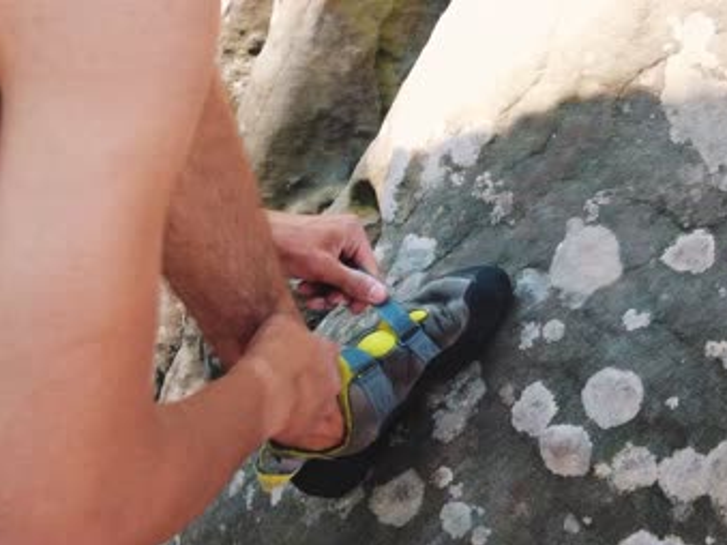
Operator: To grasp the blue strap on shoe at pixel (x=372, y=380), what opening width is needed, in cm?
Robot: 2.4 cm
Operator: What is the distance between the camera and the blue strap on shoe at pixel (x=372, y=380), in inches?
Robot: 66.9 in
